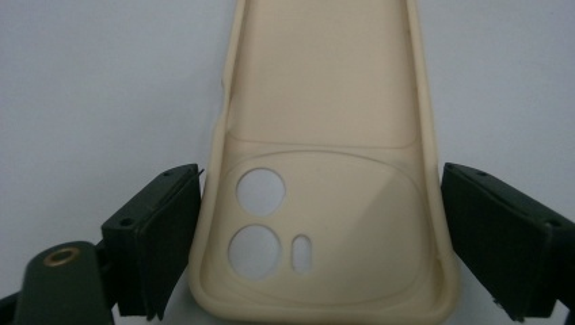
From the camera, how far is pixel (25, 75), in cm?
Answer:
About 13 centimeters.
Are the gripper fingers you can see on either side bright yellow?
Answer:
No, they're black.
how far is it the beige phone case near (326, 136) to pixel (33, 176)
Give it in cm.
Answer:
About 11 centimeters.
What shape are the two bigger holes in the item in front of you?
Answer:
Round
Which has the lower depth value, pixel (534, 57) or the beige phone case near (326, 136)?
Answer:
The beige phone case near (326, 136).
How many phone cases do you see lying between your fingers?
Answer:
There is one phone case.
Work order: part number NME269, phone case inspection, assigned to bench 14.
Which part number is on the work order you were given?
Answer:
NME269
Checking: how far is pixel (490, 114) from my camera right now, in cm?
Answer:
About 12 centimeters.
